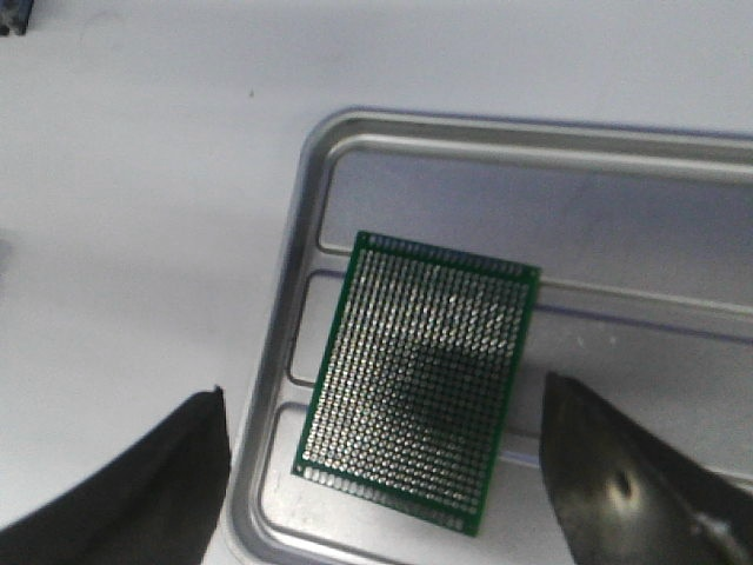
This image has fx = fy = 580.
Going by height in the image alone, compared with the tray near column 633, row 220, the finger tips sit lower.
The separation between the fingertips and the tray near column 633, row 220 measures 4.2 inches.
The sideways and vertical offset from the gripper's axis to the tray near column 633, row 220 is 3.0 inches to the right and 0.9 inches up.
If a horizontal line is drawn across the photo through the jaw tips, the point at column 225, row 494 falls below it.
